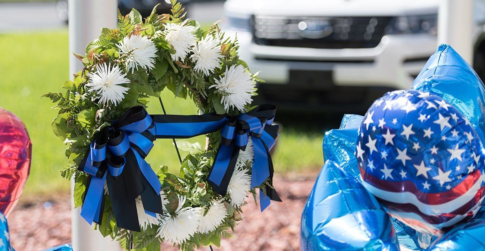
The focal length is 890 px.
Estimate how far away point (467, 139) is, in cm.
257.3
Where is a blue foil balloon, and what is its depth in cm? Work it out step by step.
Pixel: (343, 144)
Opposite edges: (342, 168), (346, 114)
Apparent span = sqrt((346 - 342)^2 + (168 - 114)^2) = 54 px
Real span: about 17.9 cm
Distance = focal length * real span / apparent span = 890 * 17.9 / 54 = 295.0 cm
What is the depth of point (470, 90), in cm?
290.9
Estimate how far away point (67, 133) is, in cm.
312.4
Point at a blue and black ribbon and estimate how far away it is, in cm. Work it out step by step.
Pixel: (141, 178)
Opposite edges: (89, 178), (276, 133)
Apparent span = sqrt((276 - 89)^2 + (178 - 133)^2) = 192 px
Real span: about 68.1 cm
Distance = focal length * real span / apparent span = 890 * 68.1 / 192 = 315.7 cm
